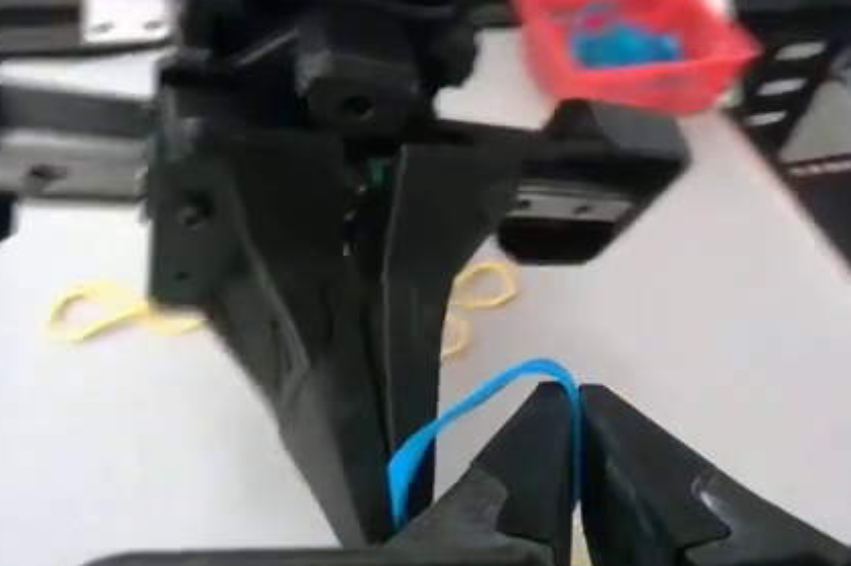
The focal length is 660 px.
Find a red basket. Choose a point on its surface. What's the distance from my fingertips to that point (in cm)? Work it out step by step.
Where the fingertips would meet: at (573, 417), depth ≈ 11.0 cm
Red basket: at (679, 86), depth ≈ 47.5 cm
Ahead = object depth - fingertip depth = 47.5 - 11.0 = 36.5 cm
Right of the fingertips ≈ 11.1 cm
Down from the fingertips ≈ -17.6 cm
Straight-line distance = √(ahead² + right² + down²) = √(36.5² + 11.1² + (-17.6)²) = 42.0 cm
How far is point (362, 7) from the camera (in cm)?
12.9
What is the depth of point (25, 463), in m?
0.28
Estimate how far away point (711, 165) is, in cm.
48.2
